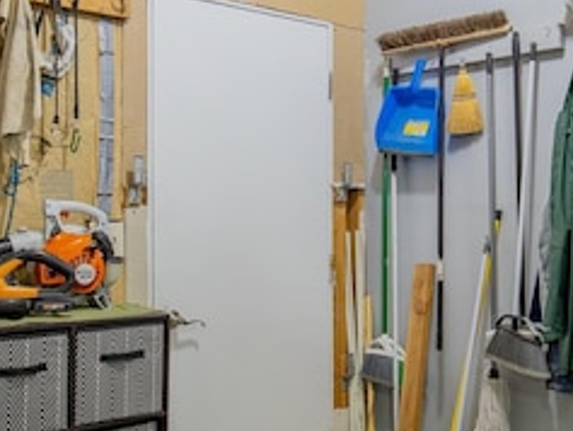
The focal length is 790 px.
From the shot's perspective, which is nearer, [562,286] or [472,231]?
[562,286]

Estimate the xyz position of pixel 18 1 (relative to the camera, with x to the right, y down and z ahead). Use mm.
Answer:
(-823, -664, 2593)

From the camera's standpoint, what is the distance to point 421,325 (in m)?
3.15

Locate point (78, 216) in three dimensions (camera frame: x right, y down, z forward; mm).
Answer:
(-683, 6, 2748)

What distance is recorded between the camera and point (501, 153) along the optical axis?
2974 mm

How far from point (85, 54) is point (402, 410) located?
180 cm

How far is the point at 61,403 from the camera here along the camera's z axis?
2301mm

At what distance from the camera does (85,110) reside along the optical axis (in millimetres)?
2782

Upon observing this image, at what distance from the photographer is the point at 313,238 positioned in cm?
335

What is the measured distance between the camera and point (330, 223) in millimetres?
3396

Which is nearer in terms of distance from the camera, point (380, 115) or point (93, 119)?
point (93, 119)

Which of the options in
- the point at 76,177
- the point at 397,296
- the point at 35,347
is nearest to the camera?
the point at 35,347

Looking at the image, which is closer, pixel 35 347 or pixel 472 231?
pixel 35 347

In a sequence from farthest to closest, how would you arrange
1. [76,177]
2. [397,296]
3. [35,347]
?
[397,296] > [76,177] > [35,347]

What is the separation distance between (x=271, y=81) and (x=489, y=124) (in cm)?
89

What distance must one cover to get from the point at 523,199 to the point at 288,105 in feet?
3.39

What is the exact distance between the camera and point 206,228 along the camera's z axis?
3.04 meters

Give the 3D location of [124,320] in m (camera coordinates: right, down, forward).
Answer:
(-0.47, 0.31, 2.41)

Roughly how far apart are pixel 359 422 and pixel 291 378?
0.39 meters

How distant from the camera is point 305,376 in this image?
332 centimetres

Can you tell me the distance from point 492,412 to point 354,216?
1072mm

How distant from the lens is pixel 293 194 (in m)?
3.28

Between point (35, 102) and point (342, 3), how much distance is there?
146cm
